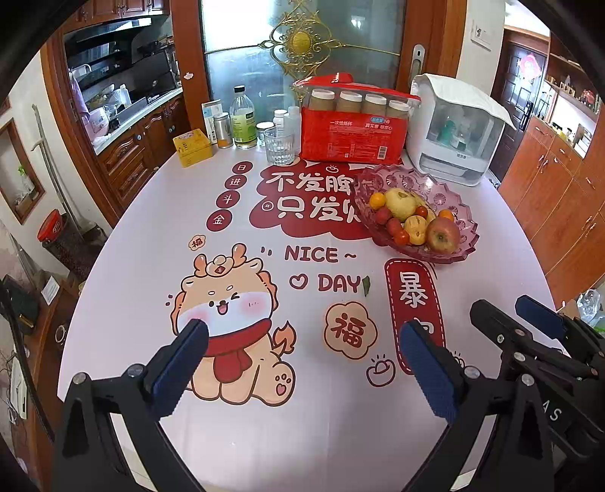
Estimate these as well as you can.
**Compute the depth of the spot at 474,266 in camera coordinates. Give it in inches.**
approximately 15.3 inches

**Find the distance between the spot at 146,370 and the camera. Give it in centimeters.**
approximately 6.6 centimeters

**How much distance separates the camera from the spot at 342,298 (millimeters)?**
approximately 354 millimeters

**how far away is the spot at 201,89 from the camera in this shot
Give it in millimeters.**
approximately 552 millimeters

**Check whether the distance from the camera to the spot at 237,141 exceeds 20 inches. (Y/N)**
Y

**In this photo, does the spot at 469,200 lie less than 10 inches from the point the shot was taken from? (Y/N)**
N

